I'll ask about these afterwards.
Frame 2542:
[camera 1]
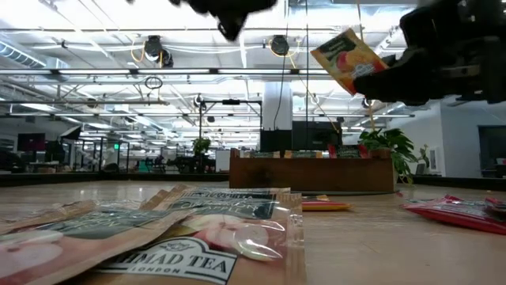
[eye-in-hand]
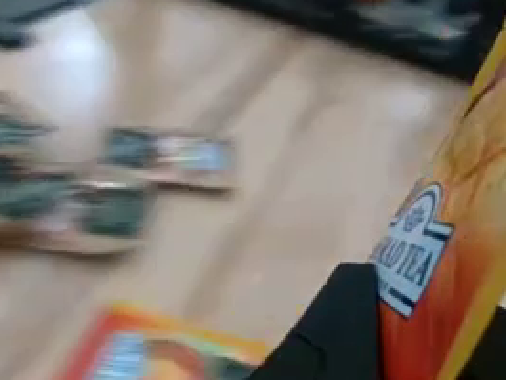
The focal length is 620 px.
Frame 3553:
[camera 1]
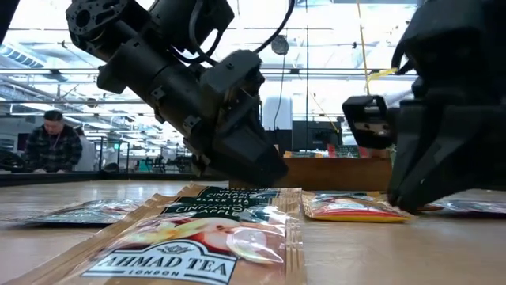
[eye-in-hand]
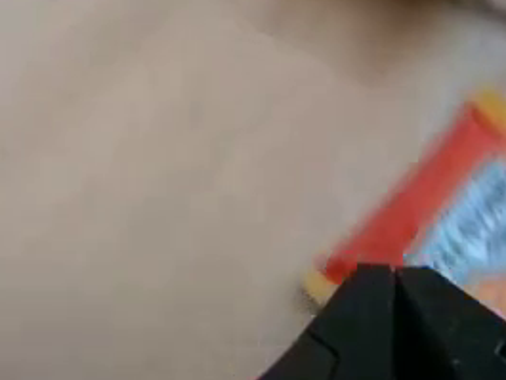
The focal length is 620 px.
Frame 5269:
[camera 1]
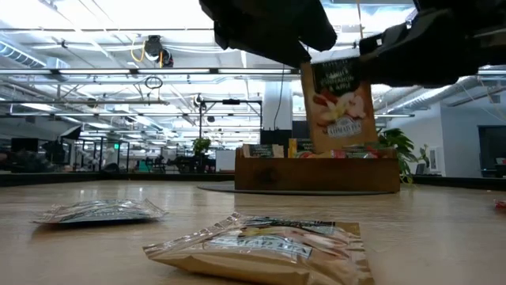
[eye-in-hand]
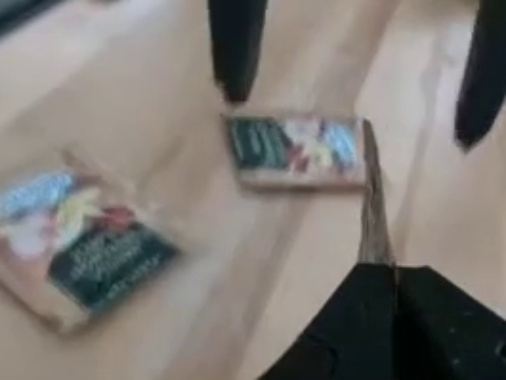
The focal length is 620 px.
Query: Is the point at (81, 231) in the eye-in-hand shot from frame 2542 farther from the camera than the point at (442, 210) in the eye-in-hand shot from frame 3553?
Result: Yes.
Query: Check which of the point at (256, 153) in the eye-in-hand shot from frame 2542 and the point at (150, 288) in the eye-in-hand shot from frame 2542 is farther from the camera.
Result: The point at (256, 153) in the eye-in-hand shot from frame 2542.
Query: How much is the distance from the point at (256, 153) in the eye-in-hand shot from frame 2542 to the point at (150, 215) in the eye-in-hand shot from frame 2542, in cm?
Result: Approx. 9.8 centimeters.
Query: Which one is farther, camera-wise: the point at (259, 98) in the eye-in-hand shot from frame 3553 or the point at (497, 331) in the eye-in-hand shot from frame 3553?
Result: The point at (259, 98) in the eye-in-hand shot from frame 3553.
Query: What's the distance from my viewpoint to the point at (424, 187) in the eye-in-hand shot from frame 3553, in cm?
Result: Approx. 12.3 centimeters.
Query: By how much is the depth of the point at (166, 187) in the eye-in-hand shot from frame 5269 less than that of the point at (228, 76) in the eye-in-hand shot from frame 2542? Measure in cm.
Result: 21.1 centimeters.
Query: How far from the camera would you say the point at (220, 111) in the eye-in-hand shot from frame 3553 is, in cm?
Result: Approx. 13.1 centimeters.
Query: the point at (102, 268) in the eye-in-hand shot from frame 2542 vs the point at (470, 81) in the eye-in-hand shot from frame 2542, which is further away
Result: The point at (470, 81) in the eye-in-hand shot from frame 2542.
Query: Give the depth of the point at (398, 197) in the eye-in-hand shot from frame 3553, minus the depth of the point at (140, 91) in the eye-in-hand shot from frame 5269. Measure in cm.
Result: -20.5 centimeters.
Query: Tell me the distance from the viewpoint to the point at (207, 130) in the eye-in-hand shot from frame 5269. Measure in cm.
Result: Approx. 31.5 centimeters.
